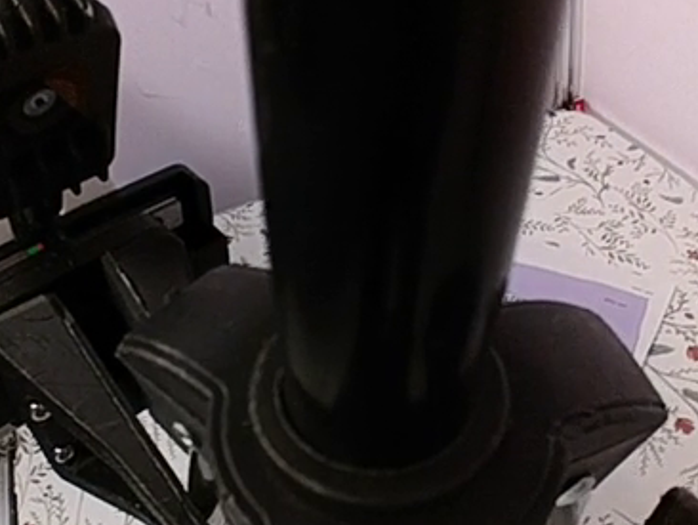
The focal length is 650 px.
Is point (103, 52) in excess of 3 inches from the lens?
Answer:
yes
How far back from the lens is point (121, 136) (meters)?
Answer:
about 0.680 meters
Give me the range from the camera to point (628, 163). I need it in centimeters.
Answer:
about 68.2 centimeters
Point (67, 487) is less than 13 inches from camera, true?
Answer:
no
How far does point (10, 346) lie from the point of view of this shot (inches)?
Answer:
about 5.5 inches
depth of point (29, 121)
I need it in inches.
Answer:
about 4.5 inches
